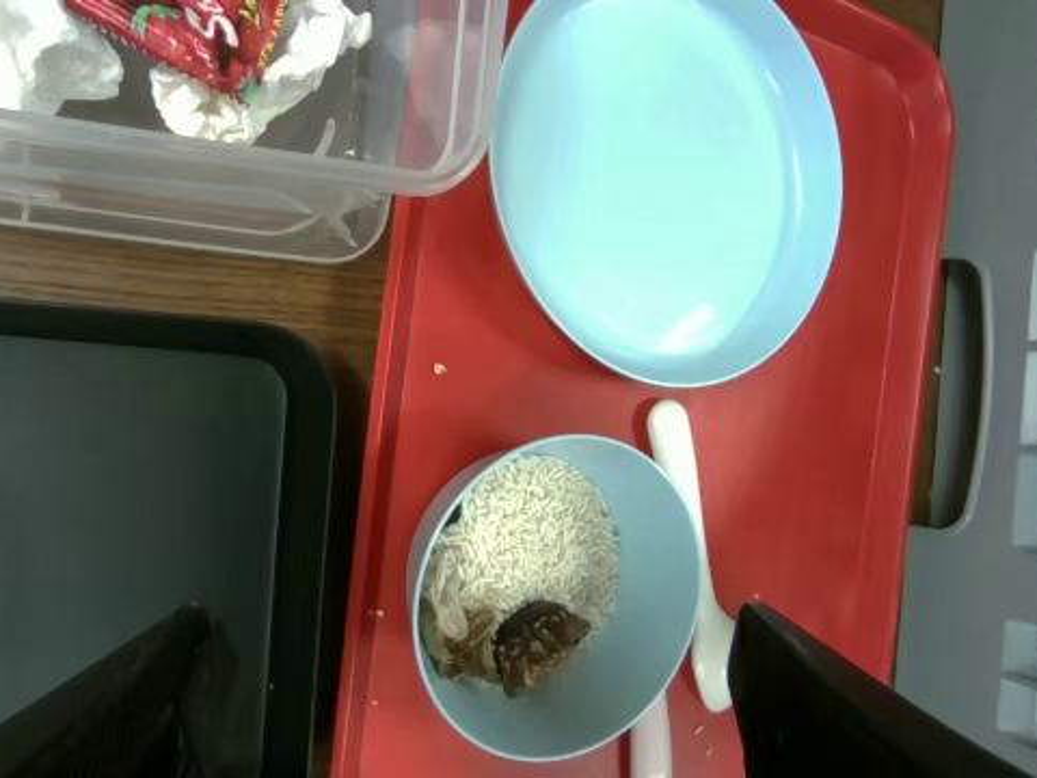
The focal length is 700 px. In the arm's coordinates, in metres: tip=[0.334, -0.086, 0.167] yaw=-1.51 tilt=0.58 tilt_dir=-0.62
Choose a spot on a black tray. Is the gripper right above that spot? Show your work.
Black tray: pixel (72, 431)
Spot straight below the gripper: (303, 480)
Error right in the image: about -0.072 m
Error up in the image: about 0.017 m
Image right, in the arm's axes = (cos(yaw), sin(yaw)) = (cos(-1.51), sin(-1.51)) = (0.061, -0.998)
Image up, in the arm's axes = (-sin(yaw), cos(yaw)) = (0.998, 0.061)
Move = error right * image right + error up * image up = -0.072 * (0.061, -0.998) + 0.017 * (0.998, 0.061) = (0.013, 0.073) m
New position = tip + move = (0.334, -0.086) + (0.013, 0.073) = (0.347, -0.013) m
Length of the move = sqrt(0.013^2 + 0.073^2) = 0.074 m
Lined up (within 0.02 m)? 0.074 >= 0.02, so no
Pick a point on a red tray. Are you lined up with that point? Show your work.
Red tray: pixel (806, 431)
Spot straight below the gripper: (303, 480)
Error right in the image: about 0.255 m
Error up in the image: about 0.012 m
Image right, in the arm's axes = (cos(yaw), sin(yaw)) = (cos(-1.51), sin(-1.51)) = (0.061, -0.998)
Image up, in the arm's axes = (-sin(yaw), cos(yaw)) = (0.998, 0.061)
Move = error right * image right + error up * image up = 0.255 * (0.061, -0.998) + 0.012 * (0.998, 0.061) = (0.028, -0.254) m
New position = tip + move = (0.334, -0.086) + (0.028, -0.254) = (0.362, -0.340) m
Length of the move = sqrt(0.028^2 + (-0.254)^2) = 0.256 m
Lined up (within 0.02 m)? 0.256 >= 0.02, so no
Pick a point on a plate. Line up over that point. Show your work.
Plate: pixel (666, 150)
Spot straight below the gripper: (303, 480)
Error right in the image: about 0.161 m
Error up in the image: about 0.140 m
Image right, in the arm's axes = (cos(yaw), sin(yaw)) = (cos(-1.51), sin(-1.51)) = (0.061, -0.998)
Image up, in the arm's axes = (-sin(yaw), cos(yaw)) = (0.998, 0.061)
Move = error right * image right + error up * image up = 0.161 * (0.061, -0.998) + 0.140 * (0.998, 0.061) = (0.150, -0.152) m
New position = tip + move = (0.334, -0.086) + (0.150, -0.152) = (0.484, -0.238) m
Length of the move = sqrt(0.150^2 + (-0.152)^2) = 0.214 m
Lined up already (within 0.02 m)? 0.214 >= 0.02, so no
